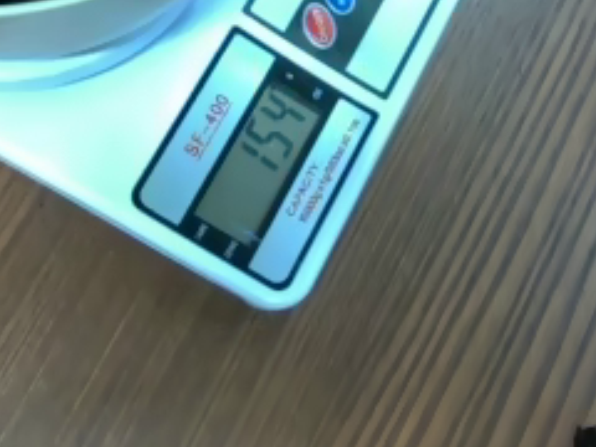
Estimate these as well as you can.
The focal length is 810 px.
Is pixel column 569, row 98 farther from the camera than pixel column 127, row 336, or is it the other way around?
Pixel column 569, row 98.

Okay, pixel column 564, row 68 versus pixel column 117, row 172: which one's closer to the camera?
Pixel column 117, row 172.

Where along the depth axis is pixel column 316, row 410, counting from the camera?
Approximately 26.2 cm.

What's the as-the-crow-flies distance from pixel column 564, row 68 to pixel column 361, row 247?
Approximately 10.4 cm.

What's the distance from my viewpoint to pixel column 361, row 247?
Approximately 27.6 cm.

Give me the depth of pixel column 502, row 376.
Approximately 27.6 cm.

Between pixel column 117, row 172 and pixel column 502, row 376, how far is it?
Approximately 14.2 cm.

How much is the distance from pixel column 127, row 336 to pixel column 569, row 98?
Approximately 17.9 cm.

